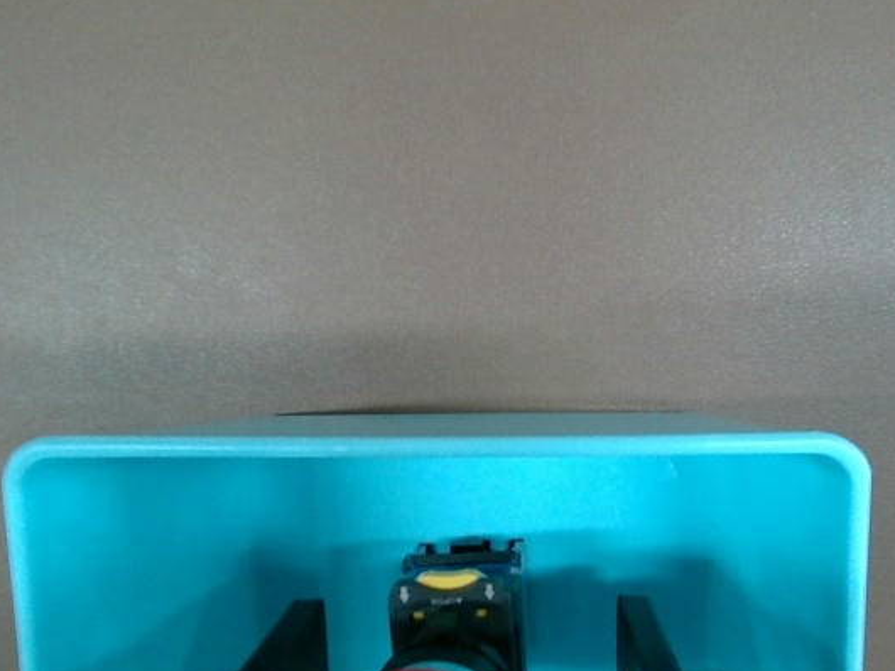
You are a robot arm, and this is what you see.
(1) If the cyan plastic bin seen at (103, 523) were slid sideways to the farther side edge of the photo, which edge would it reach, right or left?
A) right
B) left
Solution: A
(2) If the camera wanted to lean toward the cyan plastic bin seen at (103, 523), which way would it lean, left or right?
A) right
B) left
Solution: B
